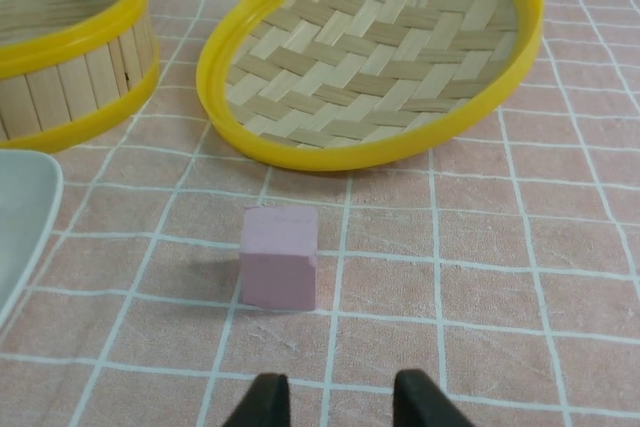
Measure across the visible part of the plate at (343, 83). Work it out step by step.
Physical size ~ 20.2 cm
Opposite edges: (197, 85), (517, 85)
Size in pixels = 517 - 197 = 320 px
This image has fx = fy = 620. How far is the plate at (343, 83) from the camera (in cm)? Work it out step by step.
Distance = focal length * physical size / size in pixels = 620 * 20.2 / 320 = 39.1 cm
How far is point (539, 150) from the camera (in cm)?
38.9
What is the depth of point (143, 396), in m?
0.25
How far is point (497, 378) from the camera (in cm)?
26.3
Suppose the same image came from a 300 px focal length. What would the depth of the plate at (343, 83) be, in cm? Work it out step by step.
Distance = focal length * physical size / size in pixels = 300 * 20.2 / 320 = 18.9 cm
